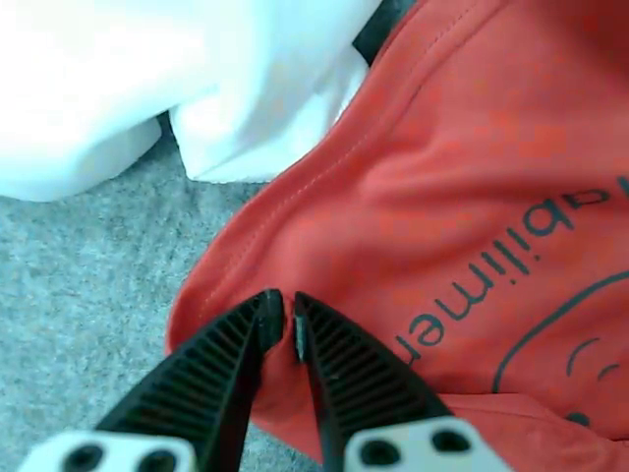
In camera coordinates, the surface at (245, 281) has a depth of 0.146 m.
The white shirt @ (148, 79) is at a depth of 0.107 m.
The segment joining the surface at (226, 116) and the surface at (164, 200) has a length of 0.063 m.
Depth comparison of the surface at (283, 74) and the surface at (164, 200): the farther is the surface at (164, 200).
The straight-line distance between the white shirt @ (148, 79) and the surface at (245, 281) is 0.068 m.
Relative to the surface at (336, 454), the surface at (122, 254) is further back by 0.086 m.
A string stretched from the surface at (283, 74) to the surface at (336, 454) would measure 0.080 m.
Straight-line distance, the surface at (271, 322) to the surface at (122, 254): 0.074 m.
